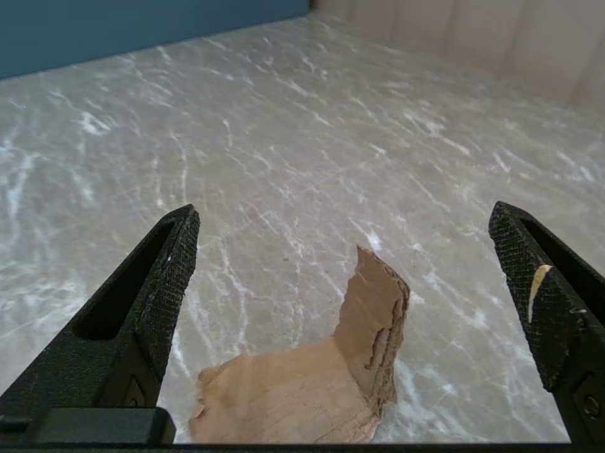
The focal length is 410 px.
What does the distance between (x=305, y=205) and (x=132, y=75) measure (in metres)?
0.237

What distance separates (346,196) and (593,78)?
280 millimetres

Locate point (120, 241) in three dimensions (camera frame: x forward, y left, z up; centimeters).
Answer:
(22.5, 9.9, -0.8)

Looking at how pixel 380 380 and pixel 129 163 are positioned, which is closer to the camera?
pixel 380 380

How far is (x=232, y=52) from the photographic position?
1.434 ft

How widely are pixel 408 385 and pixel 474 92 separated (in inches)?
12.69

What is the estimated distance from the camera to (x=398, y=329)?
0.136 meters

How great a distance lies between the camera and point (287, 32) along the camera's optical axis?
1.623 feet

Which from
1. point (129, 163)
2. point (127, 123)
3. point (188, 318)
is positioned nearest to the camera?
point (188, 318)

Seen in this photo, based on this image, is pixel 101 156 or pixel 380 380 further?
pixel 101 156

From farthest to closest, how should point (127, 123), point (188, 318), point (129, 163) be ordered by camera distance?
point (127, 123)
point (129, 163)
point (188, 318)

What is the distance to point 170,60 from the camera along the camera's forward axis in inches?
16.22

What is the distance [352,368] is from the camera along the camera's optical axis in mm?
170

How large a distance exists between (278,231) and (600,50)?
33.6 cm

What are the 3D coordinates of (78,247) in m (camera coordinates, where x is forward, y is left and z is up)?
(0.221, 0.119, -0.011)

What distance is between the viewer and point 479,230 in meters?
0.243

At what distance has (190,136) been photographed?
308mm

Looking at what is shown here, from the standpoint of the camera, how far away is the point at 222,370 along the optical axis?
17.1 cm

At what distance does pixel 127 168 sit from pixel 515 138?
0.971 feet

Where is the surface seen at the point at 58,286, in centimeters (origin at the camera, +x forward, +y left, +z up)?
(20.1, 11.8, -2.9)

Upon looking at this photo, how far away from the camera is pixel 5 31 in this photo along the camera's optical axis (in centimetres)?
34.4

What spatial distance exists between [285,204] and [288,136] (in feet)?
0.268

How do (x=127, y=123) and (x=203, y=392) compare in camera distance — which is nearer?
(x=203, y=392)
